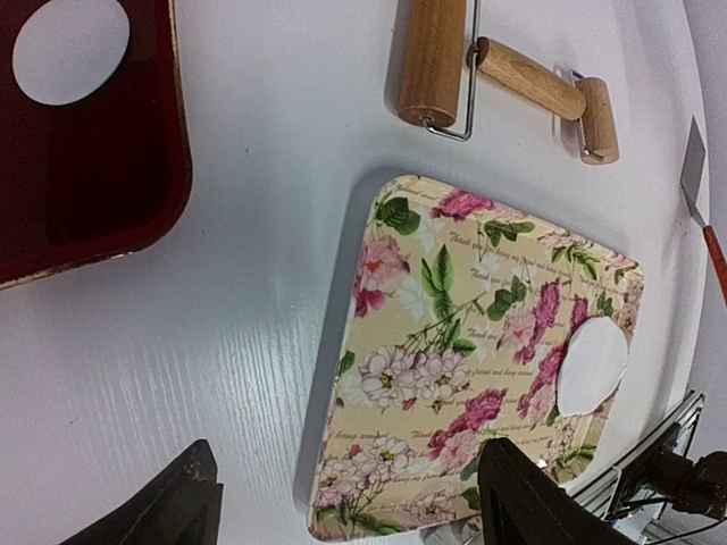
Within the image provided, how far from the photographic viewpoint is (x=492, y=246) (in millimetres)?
223

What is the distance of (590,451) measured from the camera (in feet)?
1.001

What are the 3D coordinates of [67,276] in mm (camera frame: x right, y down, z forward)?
(-124, 5, 136)

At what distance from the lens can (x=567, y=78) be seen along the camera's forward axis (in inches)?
9.66

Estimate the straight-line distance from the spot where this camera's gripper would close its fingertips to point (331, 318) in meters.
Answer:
0.098

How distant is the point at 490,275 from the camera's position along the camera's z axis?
0.736ft

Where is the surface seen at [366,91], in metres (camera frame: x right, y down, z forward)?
(0.006, -0.088, 0.183)

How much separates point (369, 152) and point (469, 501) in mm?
250

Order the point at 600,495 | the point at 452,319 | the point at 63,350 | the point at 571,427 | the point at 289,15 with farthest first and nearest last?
the point at 600,495 → the point at 571,427 → the point at 452,319 → the point at 289,15 → the point at 63,350

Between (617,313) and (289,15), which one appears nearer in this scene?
(289,15)

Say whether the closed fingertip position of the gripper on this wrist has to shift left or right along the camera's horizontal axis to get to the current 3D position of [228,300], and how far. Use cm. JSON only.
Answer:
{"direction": "left", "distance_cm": 5.6}

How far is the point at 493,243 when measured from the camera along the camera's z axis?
223mm

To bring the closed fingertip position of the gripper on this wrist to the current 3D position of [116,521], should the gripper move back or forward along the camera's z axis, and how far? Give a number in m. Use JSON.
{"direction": "back", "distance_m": 0.041}

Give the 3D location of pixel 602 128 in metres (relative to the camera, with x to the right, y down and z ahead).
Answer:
(0.172, -0.095, 0.218)

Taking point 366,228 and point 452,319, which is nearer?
point 366,228

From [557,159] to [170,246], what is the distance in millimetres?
252

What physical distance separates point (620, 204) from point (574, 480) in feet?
0.940

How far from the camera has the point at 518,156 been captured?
22.9 centimetres

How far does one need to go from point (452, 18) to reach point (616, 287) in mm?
271

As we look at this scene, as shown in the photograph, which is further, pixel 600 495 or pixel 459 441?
pixel 600 495

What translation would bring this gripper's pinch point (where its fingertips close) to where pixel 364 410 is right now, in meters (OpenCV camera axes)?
(0.005, 0.026, 0.106)

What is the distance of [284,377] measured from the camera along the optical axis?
18.2cm

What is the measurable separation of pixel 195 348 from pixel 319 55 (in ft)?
0.496

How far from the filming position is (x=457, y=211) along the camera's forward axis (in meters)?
0.208

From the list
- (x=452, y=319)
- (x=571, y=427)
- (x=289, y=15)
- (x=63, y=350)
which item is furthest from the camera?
(x=571, y=427)

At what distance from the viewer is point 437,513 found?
22.6cm

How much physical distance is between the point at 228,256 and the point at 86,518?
0.169 m
